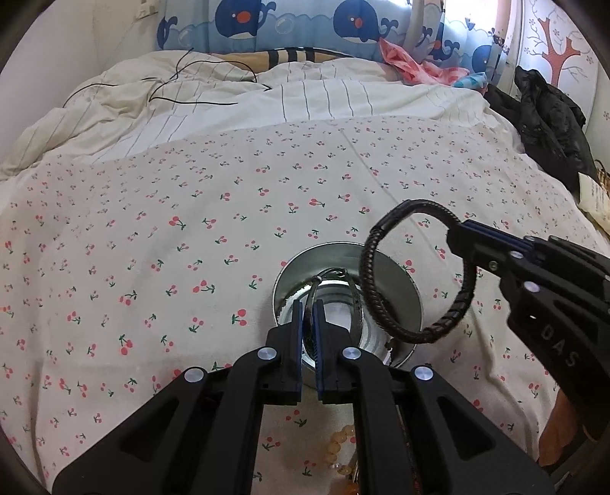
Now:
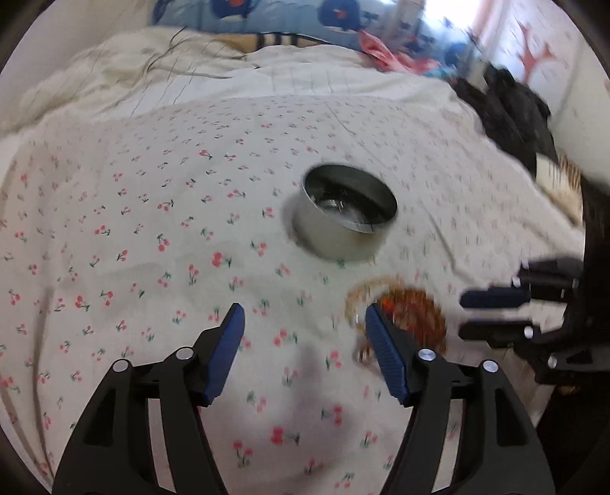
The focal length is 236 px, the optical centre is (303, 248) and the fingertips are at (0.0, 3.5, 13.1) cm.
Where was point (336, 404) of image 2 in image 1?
out of view
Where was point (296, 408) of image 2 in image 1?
out of view
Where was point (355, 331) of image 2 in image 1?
[333, 475]
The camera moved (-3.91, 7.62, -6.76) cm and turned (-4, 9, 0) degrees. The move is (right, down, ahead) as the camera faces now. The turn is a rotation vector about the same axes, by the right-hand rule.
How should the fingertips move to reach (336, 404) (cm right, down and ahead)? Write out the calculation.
Match in image 1: out of view, so can't triangulate
Estimated depth: about 13.2 cm
Right of the camera: about 2.2 cm
Down from the camera: about 10.5 cm
From the fingertips = (right, down, depth) - fingertips = (2.2, 10.5, 13.2) - (0.0, 3.5, 13.1) = (2.2, 7.0, 0.1) cm
Between the fingers? no
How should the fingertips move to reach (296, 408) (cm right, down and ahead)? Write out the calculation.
Match in image 1: out of view, so can't triangulate
Estimated depth: about 12.8 cm
Right of the camera: about -0.5 cm
Down from the camera: about 10.5 cm
From the fingertips = (right, down, depth) - fingertips = (-0.5, 10.5, 12.8) - (0.0, 3.5, 13.1) = (-0.5, 7.0, -0.3) cm
Between the fingers? no
